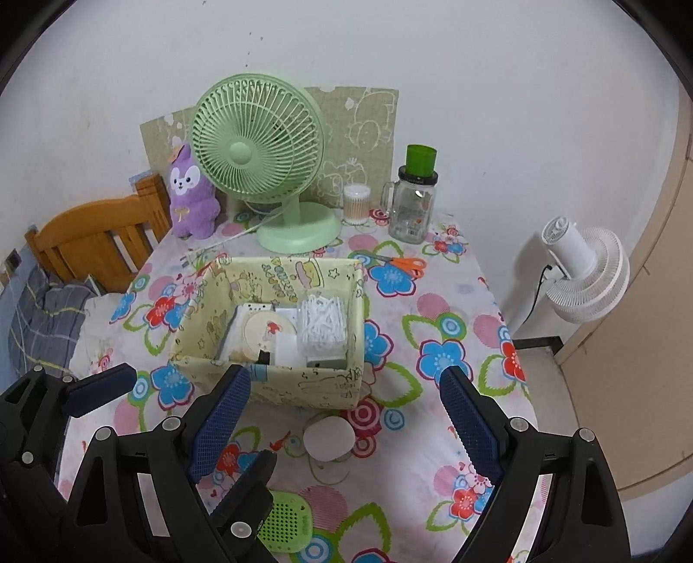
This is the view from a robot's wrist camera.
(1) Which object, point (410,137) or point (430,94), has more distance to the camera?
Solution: point (410,137)
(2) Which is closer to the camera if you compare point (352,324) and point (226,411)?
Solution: point (226,411)
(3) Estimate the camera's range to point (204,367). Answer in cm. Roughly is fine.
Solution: roughly 22cm
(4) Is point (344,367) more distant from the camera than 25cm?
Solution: yes
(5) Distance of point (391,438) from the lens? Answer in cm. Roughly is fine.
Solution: roughly 27cm
